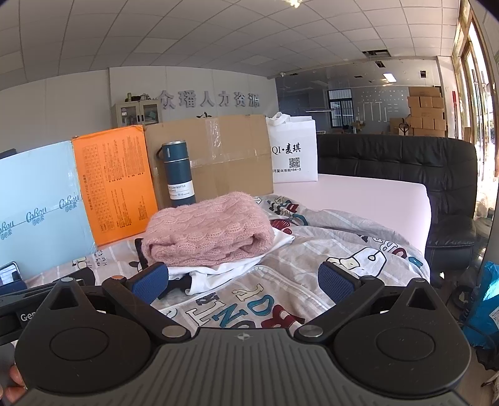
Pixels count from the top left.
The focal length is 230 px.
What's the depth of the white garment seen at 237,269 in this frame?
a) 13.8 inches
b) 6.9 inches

a)

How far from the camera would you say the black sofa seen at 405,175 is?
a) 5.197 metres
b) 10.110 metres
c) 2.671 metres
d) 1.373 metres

d)

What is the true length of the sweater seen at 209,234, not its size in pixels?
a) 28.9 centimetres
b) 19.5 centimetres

b)

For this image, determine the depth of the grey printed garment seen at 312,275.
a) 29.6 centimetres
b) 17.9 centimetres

a)

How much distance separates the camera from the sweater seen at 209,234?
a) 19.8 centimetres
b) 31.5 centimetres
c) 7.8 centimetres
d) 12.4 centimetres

b)

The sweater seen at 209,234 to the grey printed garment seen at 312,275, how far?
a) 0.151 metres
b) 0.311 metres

a)

